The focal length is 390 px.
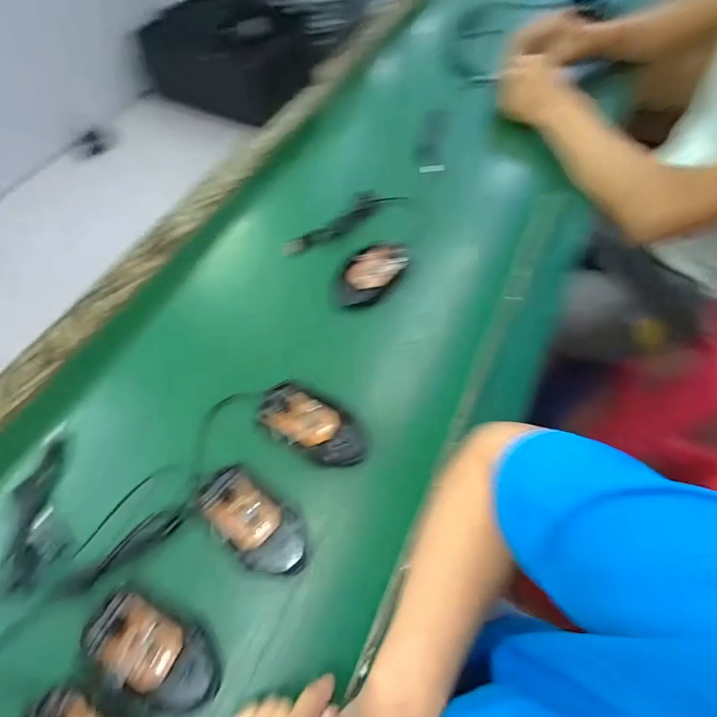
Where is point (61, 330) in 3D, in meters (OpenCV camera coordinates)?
(-0.341, -0.031, 0.430)

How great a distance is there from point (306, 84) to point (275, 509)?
2.375ft

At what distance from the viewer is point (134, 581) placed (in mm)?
304

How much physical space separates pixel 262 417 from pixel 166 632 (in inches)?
7.55

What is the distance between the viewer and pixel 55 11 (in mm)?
593

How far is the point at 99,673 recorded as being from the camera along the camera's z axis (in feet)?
0.885

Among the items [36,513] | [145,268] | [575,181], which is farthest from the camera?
[575,181]

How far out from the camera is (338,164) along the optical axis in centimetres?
62.2

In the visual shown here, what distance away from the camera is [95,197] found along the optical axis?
0.600m

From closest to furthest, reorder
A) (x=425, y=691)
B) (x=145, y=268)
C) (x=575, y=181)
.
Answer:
(x=425, y=691) < (x=145, y=268) < (x=575, y=181)

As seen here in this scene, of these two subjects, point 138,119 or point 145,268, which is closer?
point 145,268

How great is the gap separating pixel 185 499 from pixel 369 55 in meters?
0.863

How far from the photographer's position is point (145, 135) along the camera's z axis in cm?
66.0

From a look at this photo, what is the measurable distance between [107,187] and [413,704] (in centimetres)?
75.5

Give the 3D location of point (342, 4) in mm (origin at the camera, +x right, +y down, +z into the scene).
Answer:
(-32, -613, 727)

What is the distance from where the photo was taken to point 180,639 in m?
0.287

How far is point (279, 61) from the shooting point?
70.6cm

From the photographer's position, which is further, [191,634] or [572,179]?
[572,179]

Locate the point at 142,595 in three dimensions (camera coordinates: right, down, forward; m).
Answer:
(-0.179, 0.196, 0.301)

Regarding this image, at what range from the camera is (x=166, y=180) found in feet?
2.177

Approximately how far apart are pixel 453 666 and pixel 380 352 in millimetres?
419

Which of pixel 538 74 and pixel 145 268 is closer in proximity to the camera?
pixel 145 268

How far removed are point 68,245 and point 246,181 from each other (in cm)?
27.8
